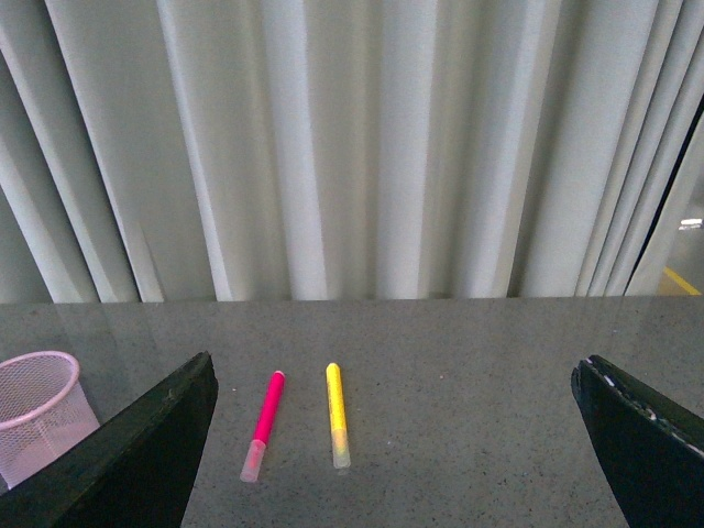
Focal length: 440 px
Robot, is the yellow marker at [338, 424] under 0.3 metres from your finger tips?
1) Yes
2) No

2) No

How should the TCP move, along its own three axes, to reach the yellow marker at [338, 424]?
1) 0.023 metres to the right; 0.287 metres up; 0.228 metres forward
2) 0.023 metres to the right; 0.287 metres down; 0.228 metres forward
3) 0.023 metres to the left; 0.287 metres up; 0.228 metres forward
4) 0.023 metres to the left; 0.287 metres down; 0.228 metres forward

4) 0.023 metres to the left; 0.287 metres down; 0.228 metres forward

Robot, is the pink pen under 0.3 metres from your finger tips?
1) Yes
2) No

2) No

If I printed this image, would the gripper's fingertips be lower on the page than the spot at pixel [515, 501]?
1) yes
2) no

2) no

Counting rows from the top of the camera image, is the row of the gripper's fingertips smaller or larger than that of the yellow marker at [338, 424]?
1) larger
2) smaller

2) smaller

